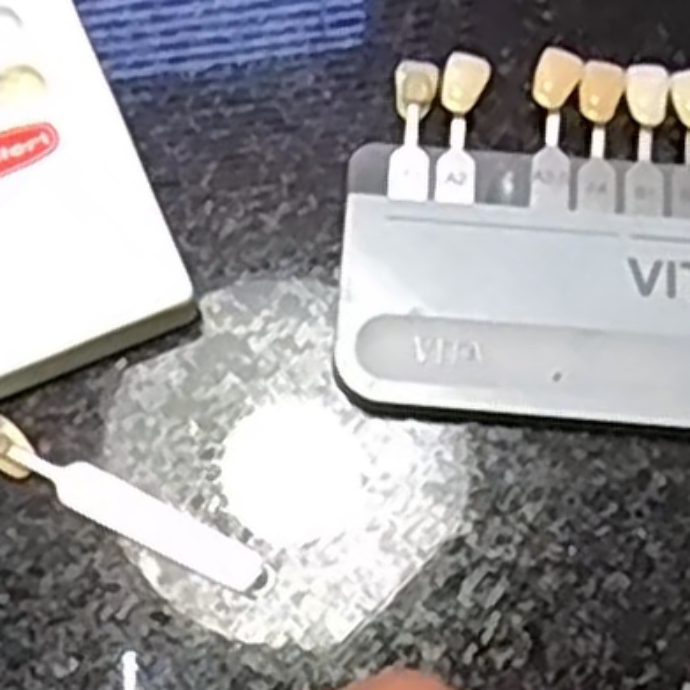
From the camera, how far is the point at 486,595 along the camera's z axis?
0.701 feet

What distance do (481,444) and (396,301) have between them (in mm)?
29

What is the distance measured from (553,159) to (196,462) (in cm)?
8.5

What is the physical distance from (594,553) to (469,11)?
10.6cm

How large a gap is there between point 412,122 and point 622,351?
2.26 inches

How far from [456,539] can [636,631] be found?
3.3 cm

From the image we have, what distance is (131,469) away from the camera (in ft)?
0.718

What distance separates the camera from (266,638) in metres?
0.211

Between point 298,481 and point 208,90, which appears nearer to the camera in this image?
point 298,481

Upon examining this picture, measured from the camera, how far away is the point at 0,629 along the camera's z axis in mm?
212

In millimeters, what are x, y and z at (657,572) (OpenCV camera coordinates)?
(52, 38, 214)

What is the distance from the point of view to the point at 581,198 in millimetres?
229

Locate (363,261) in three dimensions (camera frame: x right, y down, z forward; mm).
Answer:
(3, -15, 224)

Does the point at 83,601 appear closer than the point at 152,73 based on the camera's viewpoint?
Yes

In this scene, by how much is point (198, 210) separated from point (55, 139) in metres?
0.029

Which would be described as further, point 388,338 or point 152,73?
point 152,73

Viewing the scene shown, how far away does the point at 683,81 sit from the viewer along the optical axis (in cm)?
23.2

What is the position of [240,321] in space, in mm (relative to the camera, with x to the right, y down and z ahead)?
(-19, -4, 228)

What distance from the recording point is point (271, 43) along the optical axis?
24.6 cm

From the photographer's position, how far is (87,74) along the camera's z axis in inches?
9.13

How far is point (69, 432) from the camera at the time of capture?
0.725 feet
